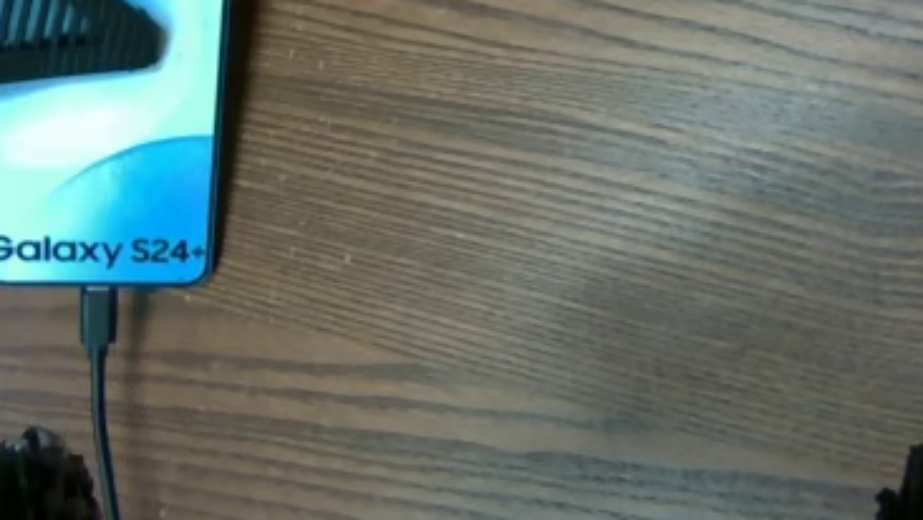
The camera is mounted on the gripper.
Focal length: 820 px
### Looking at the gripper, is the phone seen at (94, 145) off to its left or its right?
Confirmed: left.

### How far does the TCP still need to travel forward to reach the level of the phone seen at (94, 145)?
17.9cm or so.

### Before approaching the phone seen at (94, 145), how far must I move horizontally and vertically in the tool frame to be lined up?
You'd move 13.8cm to the left and 3.1cm down.

